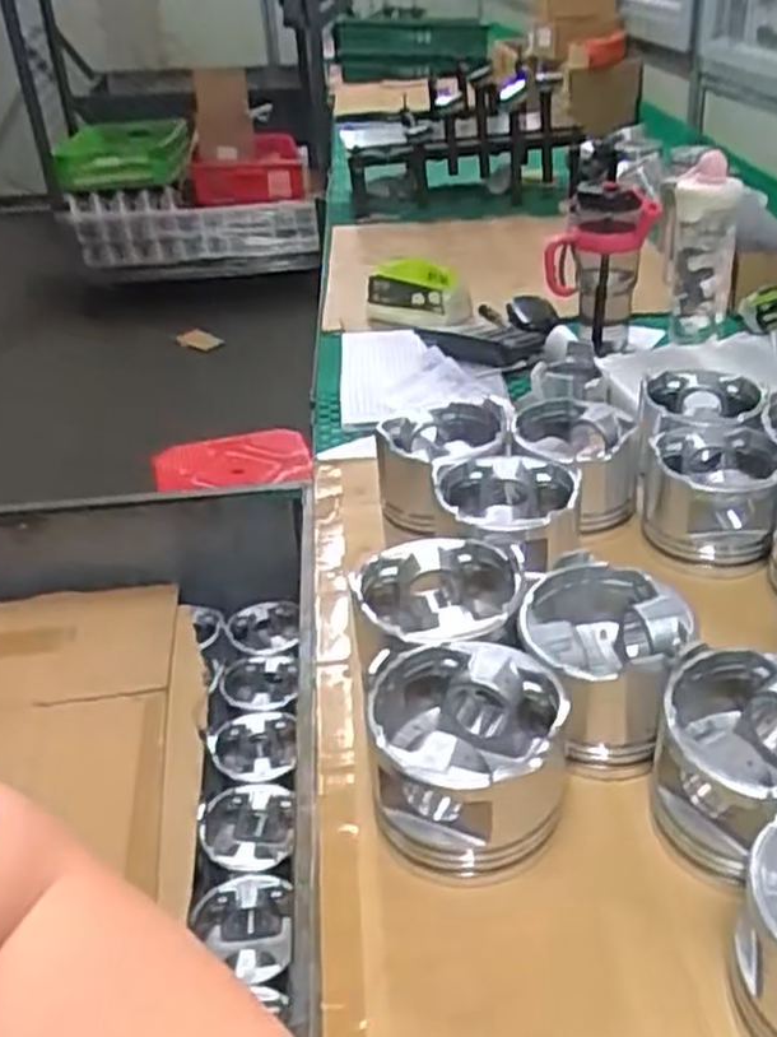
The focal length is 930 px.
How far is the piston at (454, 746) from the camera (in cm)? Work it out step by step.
Edges: (466, 642), (466, 878)
Real span ≈ 12.4 cm
Span in pixels = 878 - 642 = 236 px
Depth = focal length × real span / span in pixels = 930 × 12.4 / 236 = 48.9 cm
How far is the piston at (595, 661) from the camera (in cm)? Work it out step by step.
Edges: (607, 563), (607, 767)
Real span ≈ 12.1 cm
Span in pixels = 767 - 563 = 204 px
Depth = focal length × real span / span in pixels = 930 × 12.1 / 204 = 55.2 cm
